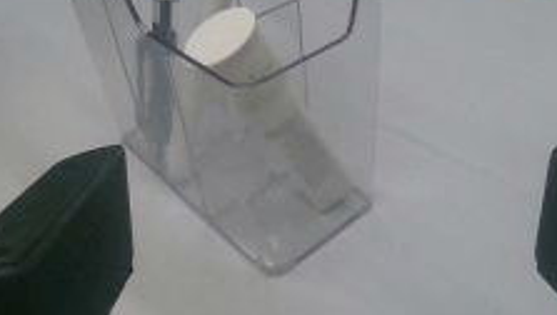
Operator: the depth at pixel (498, 38), in cm? Number only.
Robot: 33.2
Operator: Need depth of pixel (61, 288) from the camera. Give it in cm. Number only.
Robot: 7.0
Operator: Work out how far pixel (113, 258) is from the camera's viewpoint. Give it in cm. Number only.
Robot: 8.7
